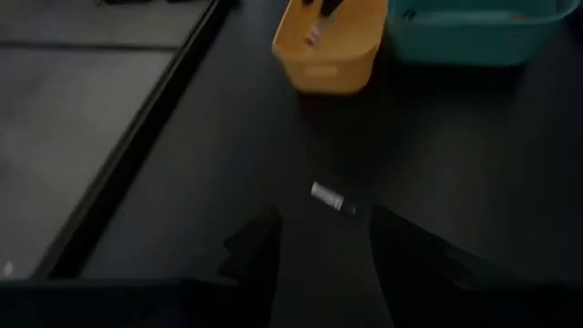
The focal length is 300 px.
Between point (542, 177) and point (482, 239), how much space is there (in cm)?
7.6

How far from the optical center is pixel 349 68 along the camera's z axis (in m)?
0.287

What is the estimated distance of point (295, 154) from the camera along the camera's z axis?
30.4 cm

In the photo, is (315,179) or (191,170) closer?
(315,179)

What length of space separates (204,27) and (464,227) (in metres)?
0.417

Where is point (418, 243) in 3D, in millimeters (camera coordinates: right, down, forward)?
(31, 19, 73)

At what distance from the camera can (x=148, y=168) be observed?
0.339 metres

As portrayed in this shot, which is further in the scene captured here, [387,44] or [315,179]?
[387,44]

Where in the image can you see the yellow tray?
[330, 50]

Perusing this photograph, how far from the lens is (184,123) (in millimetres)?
362

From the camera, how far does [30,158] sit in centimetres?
165.8

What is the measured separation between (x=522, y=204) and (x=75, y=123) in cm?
211.3

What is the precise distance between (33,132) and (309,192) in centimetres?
219.9

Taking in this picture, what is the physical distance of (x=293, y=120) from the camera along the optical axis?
0.326m

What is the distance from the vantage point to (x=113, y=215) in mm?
316

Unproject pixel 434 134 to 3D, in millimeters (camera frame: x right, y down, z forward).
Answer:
(135, -31, 280)

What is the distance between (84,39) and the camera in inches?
87.20

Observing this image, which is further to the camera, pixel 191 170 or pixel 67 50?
pixel 67 50
